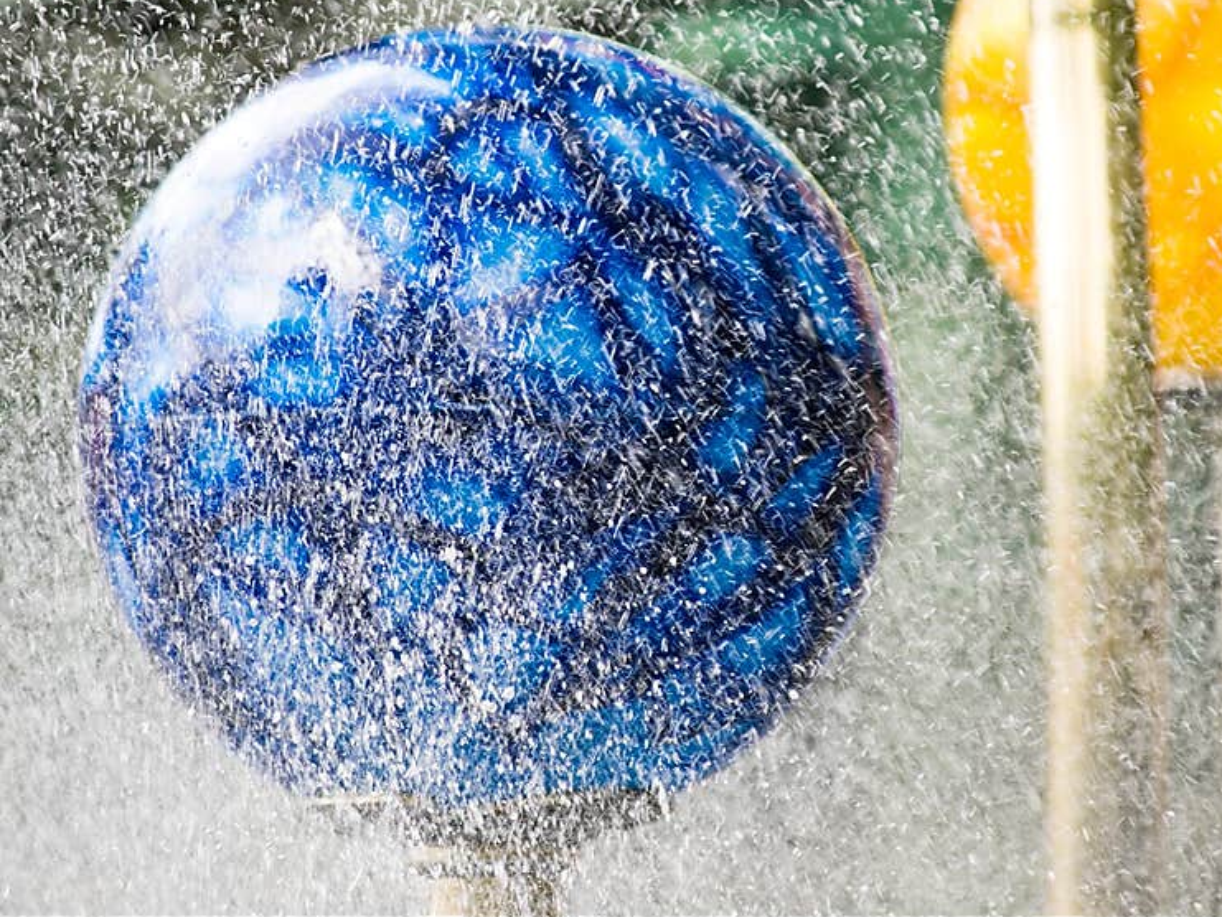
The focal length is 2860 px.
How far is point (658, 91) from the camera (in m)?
0.960
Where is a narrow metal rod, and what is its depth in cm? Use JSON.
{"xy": [493, 883], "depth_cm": 101.3}
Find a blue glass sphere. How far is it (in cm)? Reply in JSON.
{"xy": [488, 424], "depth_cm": 89.9}
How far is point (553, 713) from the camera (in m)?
0.922
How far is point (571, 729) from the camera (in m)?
0.925
